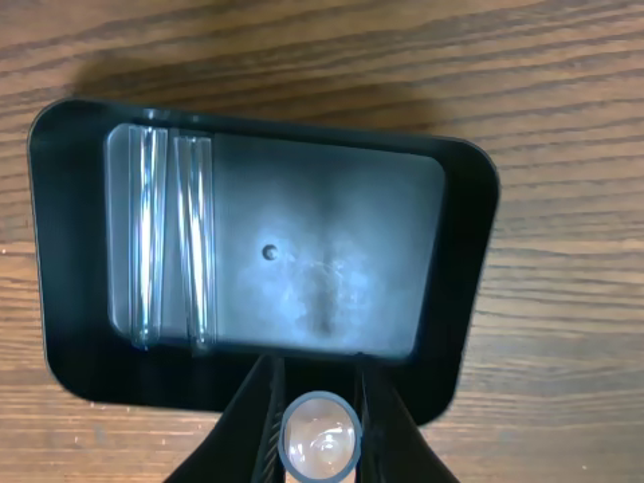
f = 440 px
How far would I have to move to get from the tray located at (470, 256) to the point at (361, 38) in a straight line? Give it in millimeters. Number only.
110
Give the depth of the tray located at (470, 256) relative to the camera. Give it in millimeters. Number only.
198
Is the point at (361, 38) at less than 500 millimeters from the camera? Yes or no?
Yes
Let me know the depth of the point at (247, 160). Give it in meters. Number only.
0.207
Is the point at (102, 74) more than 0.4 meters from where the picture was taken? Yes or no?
No
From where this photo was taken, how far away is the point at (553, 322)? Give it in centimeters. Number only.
23.4
